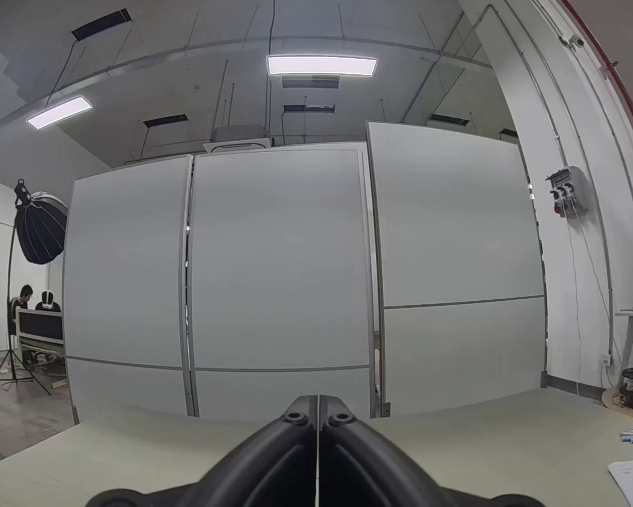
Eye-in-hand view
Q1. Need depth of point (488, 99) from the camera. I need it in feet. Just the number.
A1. 18.3

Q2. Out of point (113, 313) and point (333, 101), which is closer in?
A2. point (113, 313)

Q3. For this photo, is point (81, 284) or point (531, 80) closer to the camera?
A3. point (81, 284)

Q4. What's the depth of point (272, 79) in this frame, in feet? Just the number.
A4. 18.0

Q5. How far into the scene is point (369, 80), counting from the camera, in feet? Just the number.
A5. 18.5

